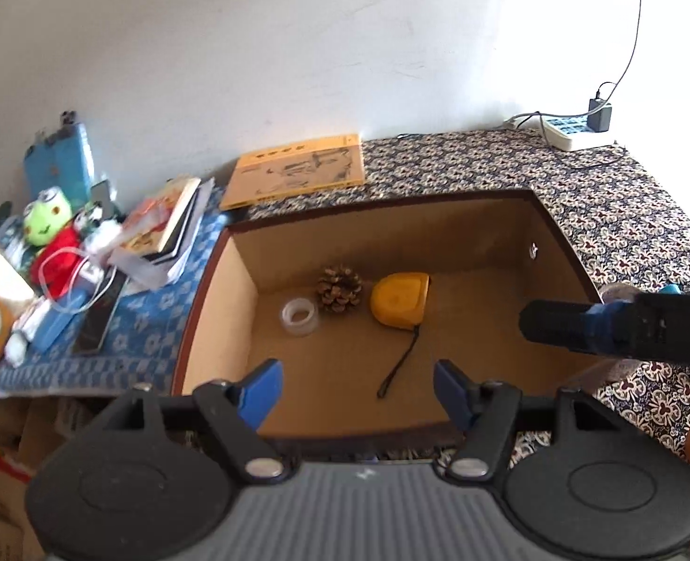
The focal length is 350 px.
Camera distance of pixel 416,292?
The depth is 34.6 centimeters.
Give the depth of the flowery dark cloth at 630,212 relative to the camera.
Roughly 39.3 centimeters.
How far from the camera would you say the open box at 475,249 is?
I'd say 35.8 centimeters.
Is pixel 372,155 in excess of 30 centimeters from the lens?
Yes
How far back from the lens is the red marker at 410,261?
I can't find the red marker in this picture.
